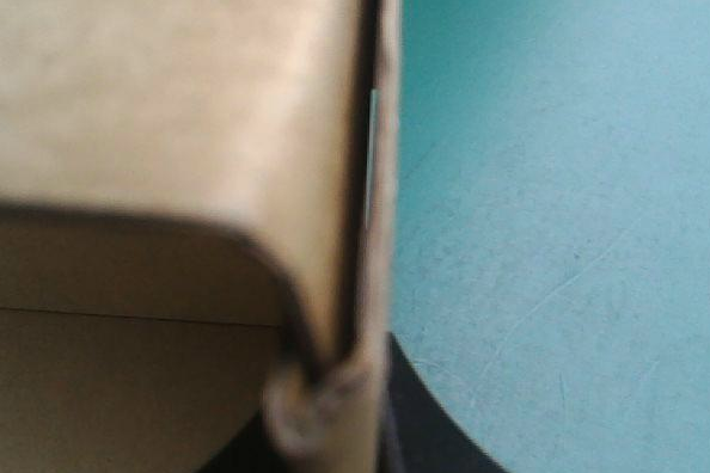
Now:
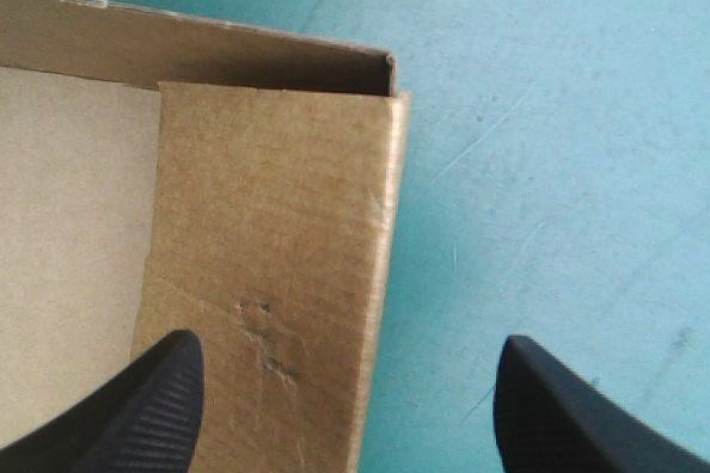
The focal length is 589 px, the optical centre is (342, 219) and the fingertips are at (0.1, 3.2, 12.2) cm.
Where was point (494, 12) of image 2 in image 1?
[580, 175]
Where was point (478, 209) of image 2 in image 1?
[585, 341]
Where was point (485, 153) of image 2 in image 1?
[586, 287]
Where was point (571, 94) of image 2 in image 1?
[663, 244]
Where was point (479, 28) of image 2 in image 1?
[568, 185]
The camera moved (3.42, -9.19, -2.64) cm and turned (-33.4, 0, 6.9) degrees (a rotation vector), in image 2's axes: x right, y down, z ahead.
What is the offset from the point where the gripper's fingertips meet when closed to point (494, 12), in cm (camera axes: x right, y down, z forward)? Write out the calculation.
In image 1: (580, 175)
Lens distortion: small
With the camera's turn undone = (580, 175) rotated by (33.4, 0, -6.9) degrees = (613, -277)
Parallax in y = -277 - 12 = -289 px
Pixels from centre = -277 - 219 = -496 px
Depth = (focal length × move down - pixels from centre × move ahead) / parallax = (589 × (-9.19) - (-496) × (-2.64)) / (-289) = (-5412.91 - 1309.44) / (-289) = -6722.35 / (-289) = 23.3 cm
Right of the camera = (x - centre x) × depth / focal length = (494 - 342) × 23.3 / 589 = 6.0 cm
Down from the camera = (y - centre y) × depth / focal length = (12 - 219) × 23.3 / 589 = -8.2 cm
From the fingertips = (right, down, depth) - fingertips = (6.0, -8.2, 23.3) - (0.1, 3.2, 12.2) = (5.9, -11.4, 11.1) cm
Between the fingers? no
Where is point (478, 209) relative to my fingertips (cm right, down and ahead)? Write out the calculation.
In image 1: (585, 341)
Lens distortion: small
With the camera's turn undone = (585, 341) rotated by (33.4, 0, -6.9) degrees = (593, -48)
Parallax in y = -48 - 209 = -257 px
Pixels from centre = -48 - 219 = -267 px
Depth = (focal length × move down - pixels from centre × move ahead) / parallax = (589 × (-9.19) - (-267) × (-2.64)) / (-257) = (-5412.91 - 704.88) / (-257) = -6117.79 / (-257) = 23.8 cm
Right of the camera = (x - centre x) × depth / focal length = (478 - 342) × 23.8 / 589 = 5.5 cm
Down from the camera = (y - centre y) × depth / focal length = (209 - 219) × 23.8 / 589 = -0.4 cm
From the fingertips = (right, down, depth) - fingertips = (5.5, -0.4, 23.8) - (0.1, 3.2, 12.2) = (5.4, -3.6, 11.6) cm
Between the fingers? no
